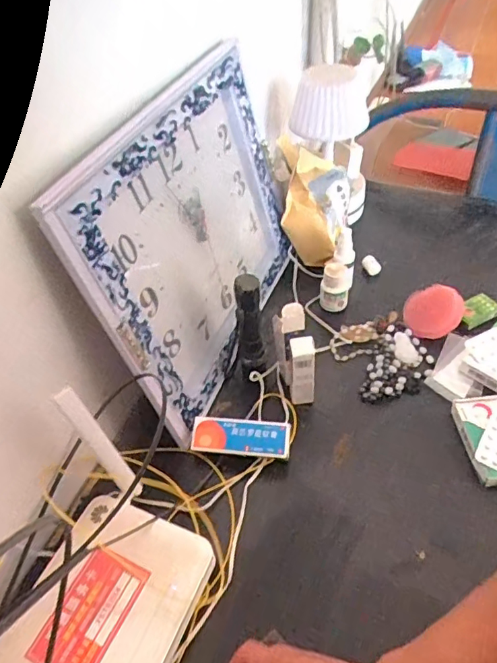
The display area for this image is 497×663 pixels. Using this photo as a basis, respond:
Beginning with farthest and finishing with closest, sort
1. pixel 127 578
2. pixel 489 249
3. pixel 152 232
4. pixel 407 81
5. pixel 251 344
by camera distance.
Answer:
pixel 407 81
pixel 489 249
pixel 251 344
pixel 152 232
pixel 127 578

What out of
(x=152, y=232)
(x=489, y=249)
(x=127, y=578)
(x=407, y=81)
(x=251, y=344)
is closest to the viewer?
(x=127, y=578)

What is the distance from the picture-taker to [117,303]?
0.460 meters

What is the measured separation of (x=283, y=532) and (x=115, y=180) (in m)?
0.374

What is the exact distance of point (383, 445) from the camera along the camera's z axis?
0.578m

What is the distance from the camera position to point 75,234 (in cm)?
41.2

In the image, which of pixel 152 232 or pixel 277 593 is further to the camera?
pixel 152 232

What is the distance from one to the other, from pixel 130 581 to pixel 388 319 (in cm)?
44.5

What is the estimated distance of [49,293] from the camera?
44.5 centimetres

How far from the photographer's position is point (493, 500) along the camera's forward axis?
1.721 feet

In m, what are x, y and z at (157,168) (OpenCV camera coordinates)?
(-0.093, -0.169, 0.523)

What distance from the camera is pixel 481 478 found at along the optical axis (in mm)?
535

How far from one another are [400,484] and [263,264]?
35.6 centimetres

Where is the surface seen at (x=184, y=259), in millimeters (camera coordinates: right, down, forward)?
(-73, -83, 578)

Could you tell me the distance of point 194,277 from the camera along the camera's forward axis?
1.973ft

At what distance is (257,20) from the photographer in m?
1.001

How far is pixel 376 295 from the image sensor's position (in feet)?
2.620

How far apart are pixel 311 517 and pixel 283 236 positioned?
0.411 metres

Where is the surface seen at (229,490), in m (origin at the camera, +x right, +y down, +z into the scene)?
(-0.021, 0.171, 0.543)

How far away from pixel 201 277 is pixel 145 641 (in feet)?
1.238

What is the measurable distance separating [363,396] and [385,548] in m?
0.178

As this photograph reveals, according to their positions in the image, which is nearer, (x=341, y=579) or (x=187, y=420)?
(x=341, y=579)

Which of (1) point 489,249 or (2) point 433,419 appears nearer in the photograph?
(2) point 433,419
